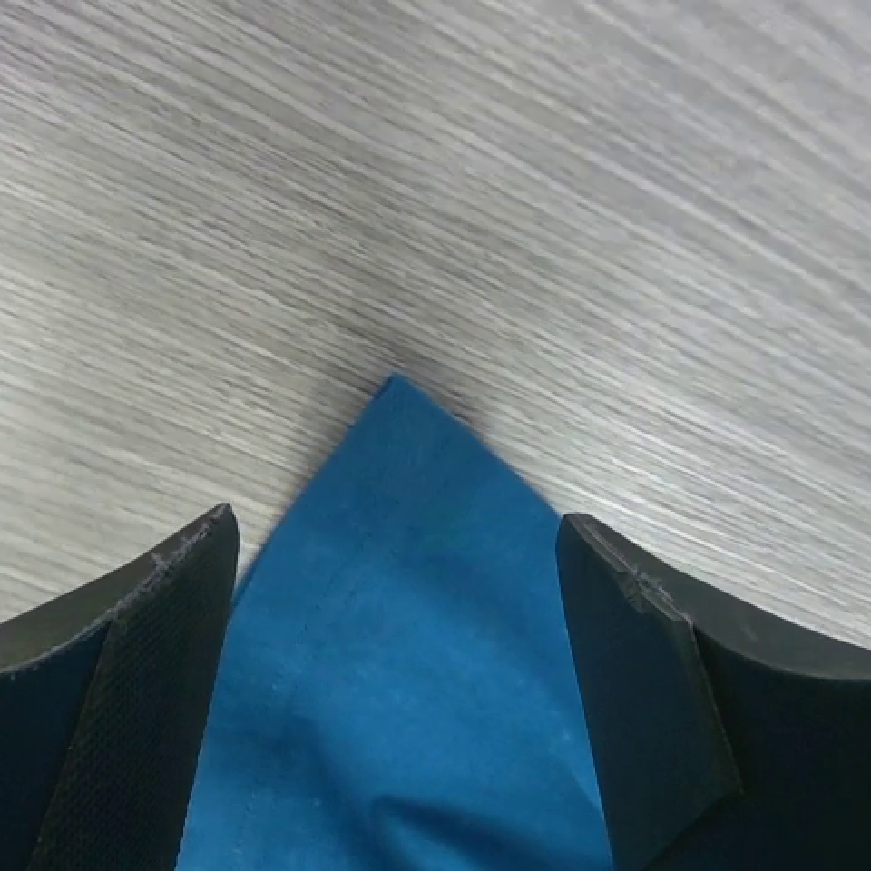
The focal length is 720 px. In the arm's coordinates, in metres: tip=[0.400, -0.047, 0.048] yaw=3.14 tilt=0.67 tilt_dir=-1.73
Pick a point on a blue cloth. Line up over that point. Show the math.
Blue cloth: at (394, 724)
Spot straight below the gripper: (387, 483)
Gap right in the image ≈ 0.002 m
Gap up in the image ≈ -0.071 m
Image right, in the arm's axes = (cos(yaw), sin(yaw)) = (cos(3.14), sin(3.14)) = (-1.000, 0.002)
Image up, in the arm's axes = (-sin(yaw), cos(yaw)) = (-0.002, -1.000)
Move = gap right · image right + gap up · image up = 0.002 · (-1.000, 0.002) + (-0.071) · (-0.002, -1.000) = (-0.002, 0.071) m
Target = tip + move = (0.400, -0.047) + (-0.002, 0.071) = (0.398, 0.024) m
Length of the move = √((-0.002)² + 0.071²) = 0.071 m
Lined up to begin with (within 0.02 m)? 0.071 ≥ 0.02, so no
